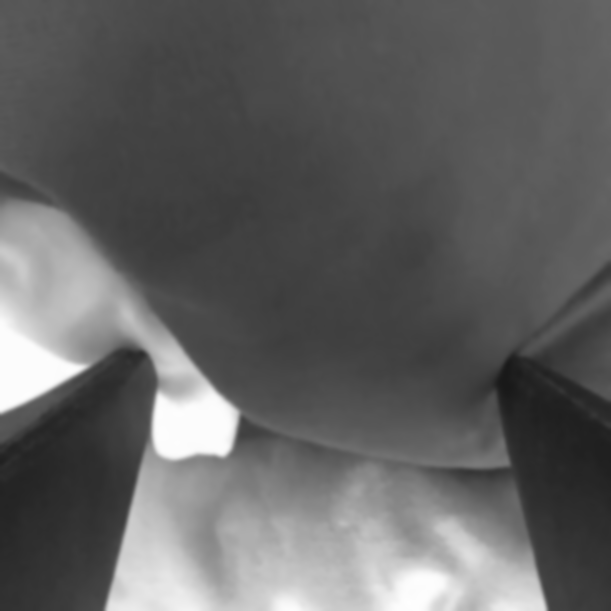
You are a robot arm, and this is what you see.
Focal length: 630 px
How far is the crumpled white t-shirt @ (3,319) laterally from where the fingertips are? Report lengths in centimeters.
6.5 cm left, approximately.
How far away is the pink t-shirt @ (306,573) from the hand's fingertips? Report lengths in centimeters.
The gap is 6.4 cm.
